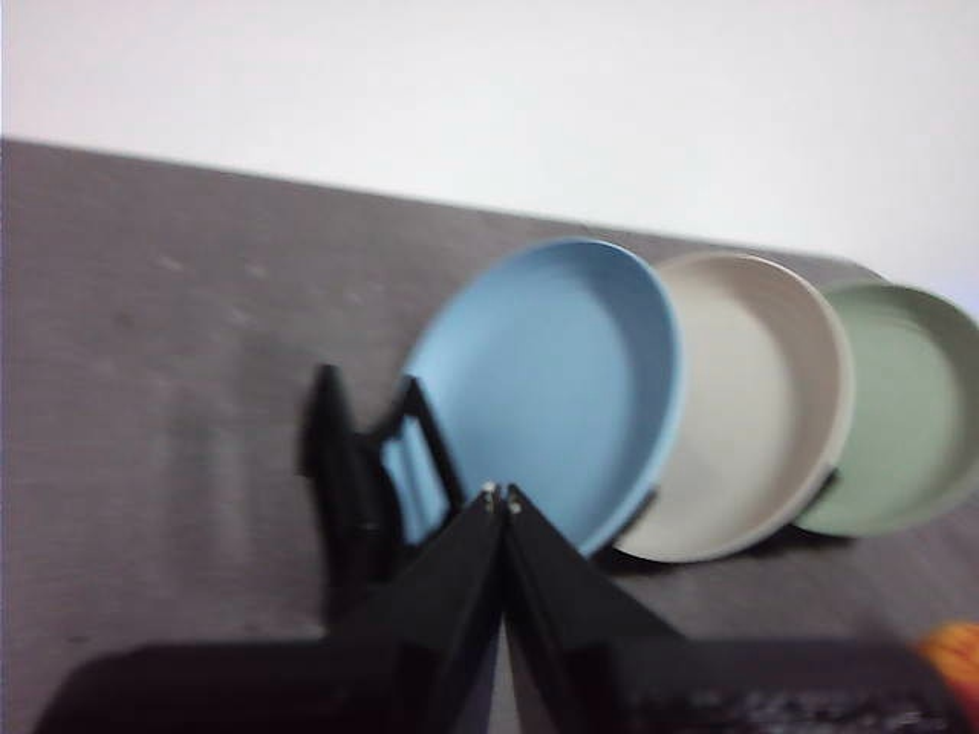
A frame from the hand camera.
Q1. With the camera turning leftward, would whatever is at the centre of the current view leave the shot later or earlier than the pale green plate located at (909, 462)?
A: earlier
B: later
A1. B

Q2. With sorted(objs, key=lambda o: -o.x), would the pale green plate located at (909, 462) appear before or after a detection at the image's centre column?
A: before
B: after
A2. A

